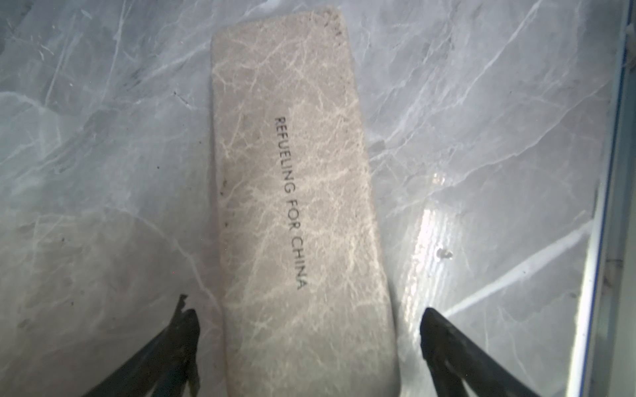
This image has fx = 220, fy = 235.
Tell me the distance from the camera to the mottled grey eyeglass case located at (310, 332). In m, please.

0.087

